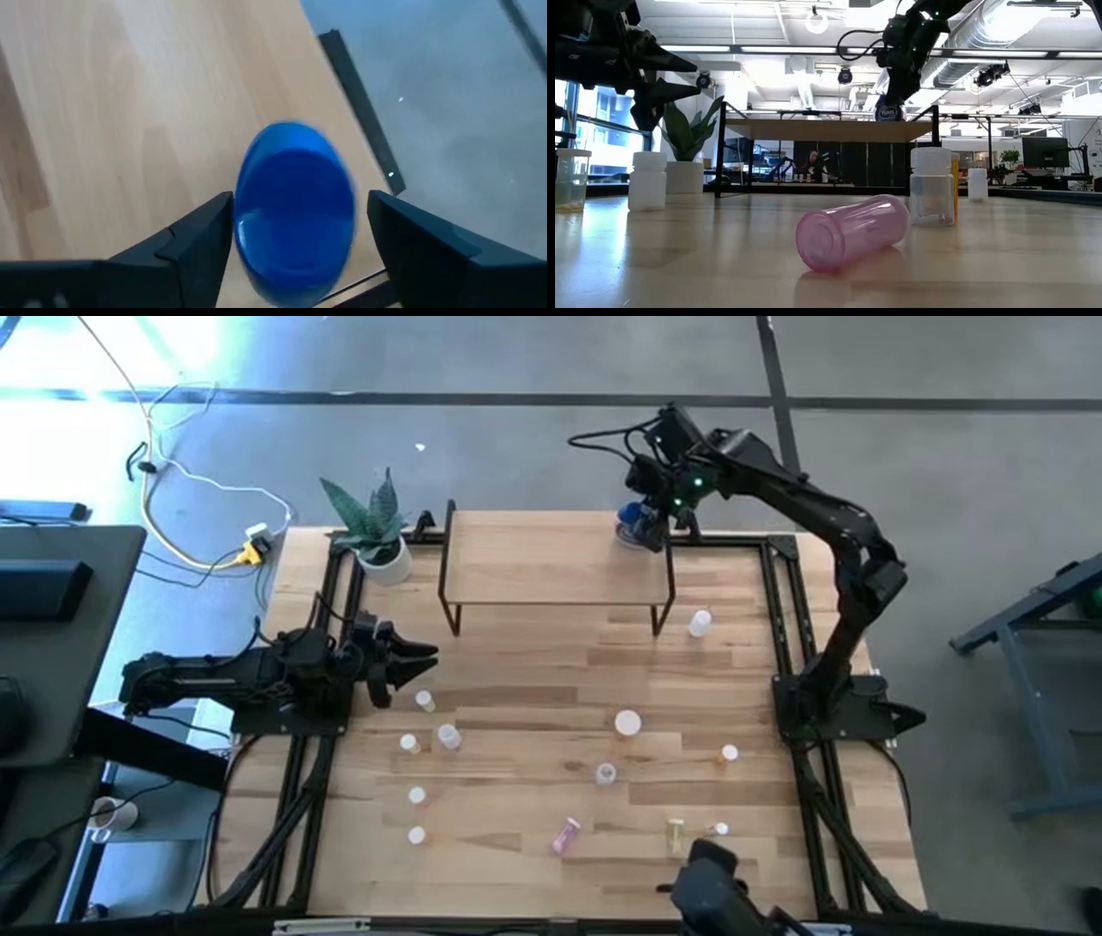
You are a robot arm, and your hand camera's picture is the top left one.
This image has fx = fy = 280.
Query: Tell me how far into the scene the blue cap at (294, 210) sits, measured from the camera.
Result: Estimated at 8.4 centimeters.
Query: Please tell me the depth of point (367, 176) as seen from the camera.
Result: Maybe 17.7 centimeters.
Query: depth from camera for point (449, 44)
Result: Close to 131.3 centimeters.
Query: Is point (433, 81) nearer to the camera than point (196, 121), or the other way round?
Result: Point (196, 121) is in front.
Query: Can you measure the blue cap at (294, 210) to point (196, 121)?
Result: My estimate is 11.9 centimeters.
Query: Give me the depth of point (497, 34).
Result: Maybe 133.5 centimeters.
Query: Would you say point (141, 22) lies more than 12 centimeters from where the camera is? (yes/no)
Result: Yes
